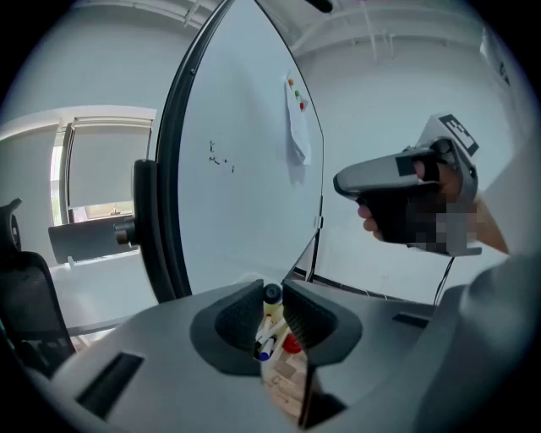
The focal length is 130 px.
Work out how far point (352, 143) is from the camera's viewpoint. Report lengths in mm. About 1129 mm.
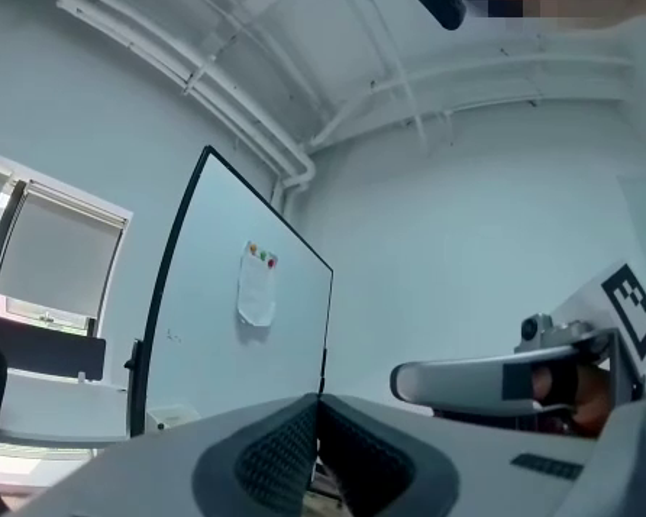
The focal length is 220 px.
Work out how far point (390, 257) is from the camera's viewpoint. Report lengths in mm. About 1769 mm.
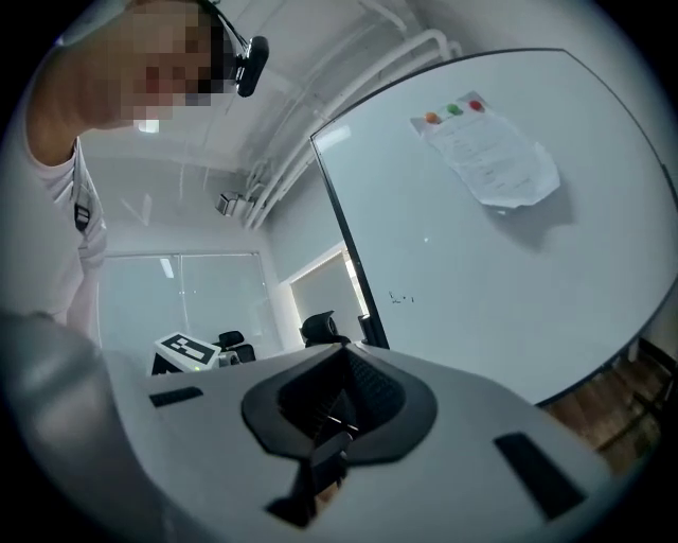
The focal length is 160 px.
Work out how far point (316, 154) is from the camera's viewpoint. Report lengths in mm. About 417 mm.
